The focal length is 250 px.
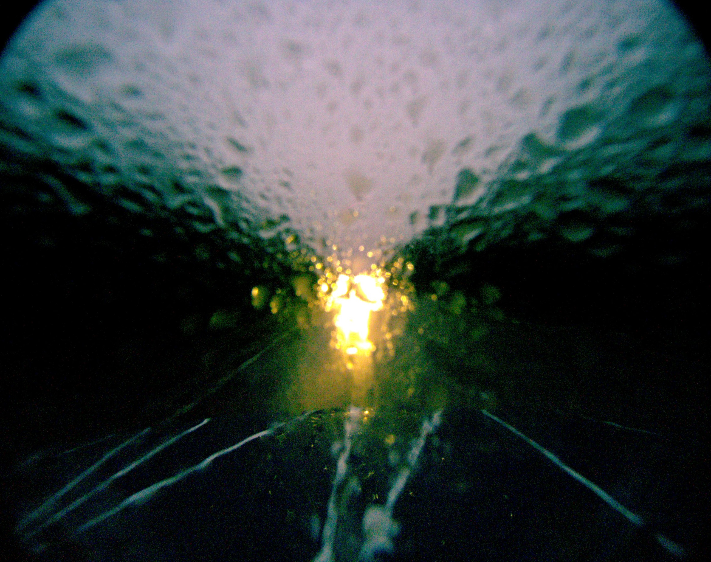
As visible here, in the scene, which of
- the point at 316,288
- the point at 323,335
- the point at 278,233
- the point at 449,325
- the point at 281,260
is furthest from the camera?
the point at 278,233

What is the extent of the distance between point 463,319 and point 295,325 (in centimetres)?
650

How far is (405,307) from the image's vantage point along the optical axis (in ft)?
48.4

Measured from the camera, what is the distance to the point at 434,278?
117 feet

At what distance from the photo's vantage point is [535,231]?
15.2m

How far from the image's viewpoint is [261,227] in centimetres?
4810

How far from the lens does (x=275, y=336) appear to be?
8.00 metres

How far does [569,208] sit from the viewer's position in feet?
50.5

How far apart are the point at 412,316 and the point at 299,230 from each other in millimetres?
61750

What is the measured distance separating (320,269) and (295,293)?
35.2m

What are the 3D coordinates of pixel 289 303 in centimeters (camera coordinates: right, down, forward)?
(-782, 227, 2909)

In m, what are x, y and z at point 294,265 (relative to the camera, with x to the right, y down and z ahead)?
(-7.53, -2.17, 30.21)

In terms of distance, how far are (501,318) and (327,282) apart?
49126 millimetres

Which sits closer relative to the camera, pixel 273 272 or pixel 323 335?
pixel 323 335

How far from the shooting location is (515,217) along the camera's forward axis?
65.1 feet

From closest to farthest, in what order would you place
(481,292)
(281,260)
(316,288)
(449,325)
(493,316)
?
1. (449,325)
2. (493,316)
3. (481,292)
4. (281,260)
5. (316,288)

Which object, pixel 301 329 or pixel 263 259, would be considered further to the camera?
pixel 263 259

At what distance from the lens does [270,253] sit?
2918 centimetres

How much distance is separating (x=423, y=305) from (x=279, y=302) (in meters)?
14.8

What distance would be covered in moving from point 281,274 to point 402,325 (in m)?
21.2

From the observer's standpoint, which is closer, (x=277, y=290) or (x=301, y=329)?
(x=301, y=329)

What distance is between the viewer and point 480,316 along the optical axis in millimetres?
10449

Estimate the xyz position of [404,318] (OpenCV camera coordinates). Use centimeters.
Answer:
(204, 149, 1067)
